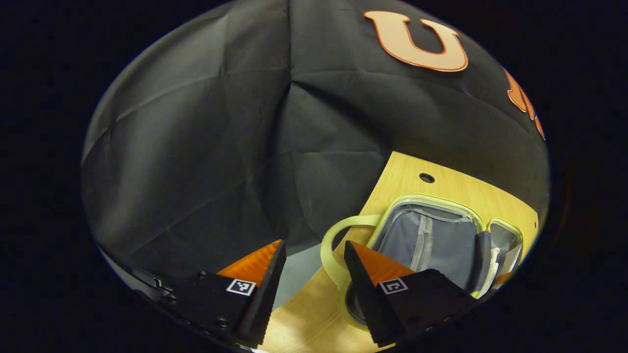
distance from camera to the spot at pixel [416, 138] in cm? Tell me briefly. Maybe 47.3 cm.
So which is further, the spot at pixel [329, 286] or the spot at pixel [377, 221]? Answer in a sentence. That's the spot at pixel [377, 221].
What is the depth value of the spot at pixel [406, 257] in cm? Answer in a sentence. That's 19.3 cm.
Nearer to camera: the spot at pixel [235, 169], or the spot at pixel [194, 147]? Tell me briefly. The spot at pixel [194, 147].
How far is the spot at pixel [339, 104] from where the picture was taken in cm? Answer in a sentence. I'd estimate 53.8 cm.
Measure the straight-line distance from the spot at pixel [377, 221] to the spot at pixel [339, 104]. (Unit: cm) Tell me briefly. Roughly 49.7 cm in a straight line.
